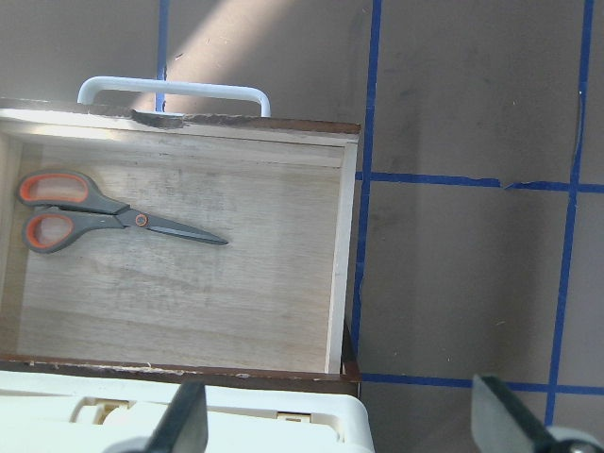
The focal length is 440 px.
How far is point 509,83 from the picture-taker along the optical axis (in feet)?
1.599

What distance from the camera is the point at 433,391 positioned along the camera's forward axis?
51.6cm

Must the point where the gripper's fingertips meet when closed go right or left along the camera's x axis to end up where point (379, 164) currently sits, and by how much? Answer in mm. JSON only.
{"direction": "right", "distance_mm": 75}

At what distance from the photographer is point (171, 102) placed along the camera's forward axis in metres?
0.501

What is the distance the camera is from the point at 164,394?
0.290m

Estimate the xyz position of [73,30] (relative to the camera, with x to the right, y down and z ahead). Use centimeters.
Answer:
(-26.3, -22.6, 49.8)

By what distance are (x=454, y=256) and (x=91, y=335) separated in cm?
38.5

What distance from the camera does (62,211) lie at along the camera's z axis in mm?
390

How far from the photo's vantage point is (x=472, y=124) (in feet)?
1.614

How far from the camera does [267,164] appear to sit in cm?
40.0

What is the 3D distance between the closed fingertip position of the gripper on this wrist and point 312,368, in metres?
0.236

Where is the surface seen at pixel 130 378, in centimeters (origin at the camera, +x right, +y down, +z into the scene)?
(-12.1, 10.6, 30.7)

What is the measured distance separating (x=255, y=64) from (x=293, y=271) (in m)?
0.250

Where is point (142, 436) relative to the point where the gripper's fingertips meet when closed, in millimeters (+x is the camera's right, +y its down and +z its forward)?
(-102, 59, 85)

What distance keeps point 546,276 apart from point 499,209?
9.6 centimetres

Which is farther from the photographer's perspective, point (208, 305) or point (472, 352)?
point (472, 352)

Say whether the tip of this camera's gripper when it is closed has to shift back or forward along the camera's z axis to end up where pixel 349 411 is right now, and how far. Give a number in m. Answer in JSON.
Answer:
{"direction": "forward", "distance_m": 0.124}

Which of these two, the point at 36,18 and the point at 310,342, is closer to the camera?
the point at 310,342

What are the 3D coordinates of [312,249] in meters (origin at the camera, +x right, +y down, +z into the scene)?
(0.008, 0.019, 0.392)

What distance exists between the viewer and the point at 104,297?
15.41 inches

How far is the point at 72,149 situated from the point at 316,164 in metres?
0.223

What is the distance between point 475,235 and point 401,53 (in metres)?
0.222

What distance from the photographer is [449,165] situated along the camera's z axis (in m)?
0.496
